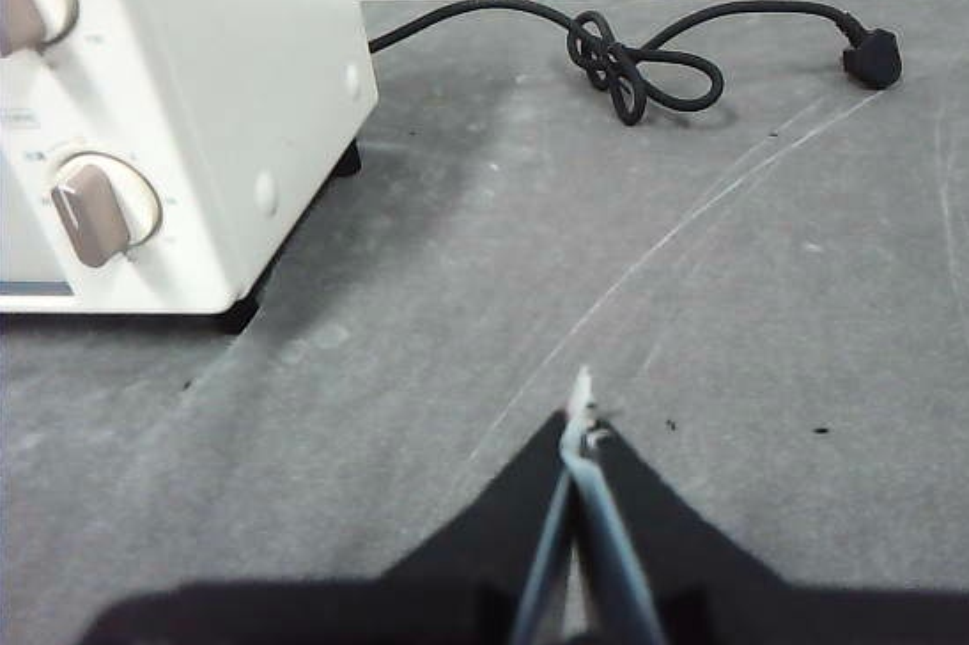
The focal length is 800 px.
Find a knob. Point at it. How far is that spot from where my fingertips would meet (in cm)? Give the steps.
Where the fingertips would meet: at (578, 429), depth: about 13.4 cm
Knob: at (107, 202), depth: about 27.2 cm
Forward = object depth - fingertip depth = 27.2 - 13.4 = 13.8 cm
Right of the fingertips: about -16.0 cm
Down from the fingertips: about -5.1 cm
Straight-line distance = sqrt(forward^2 + right^2 + down^2) = sqrt(13.8^2 + (-16.0)^2 + (-5.1)^2) = 21.7 cm
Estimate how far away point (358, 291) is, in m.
0.363
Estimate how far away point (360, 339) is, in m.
0.335
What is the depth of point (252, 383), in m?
0.314
